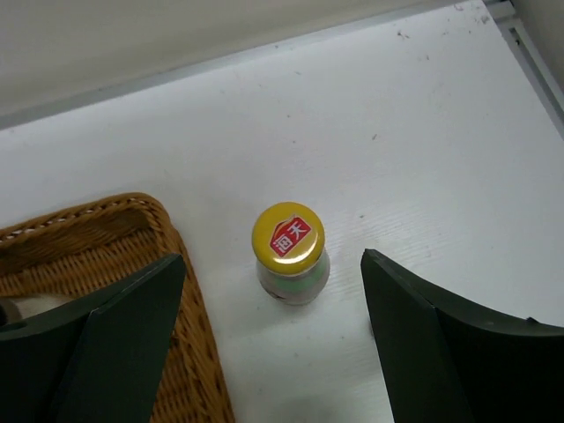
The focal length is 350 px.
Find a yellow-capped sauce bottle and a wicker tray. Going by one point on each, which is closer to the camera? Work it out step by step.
Yellow-capped sauce bottle: pixel (288, 233), depth ≈ 15.4 cm
Wicker tray: pixel (71, 251), depth ≈ 33.9 cm
Depths: 15.4 < 33.9
Closer to the camera: yellow-capped sauce bottle
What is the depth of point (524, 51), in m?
0.405
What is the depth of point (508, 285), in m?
0.325
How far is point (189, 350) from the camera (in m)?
0.267
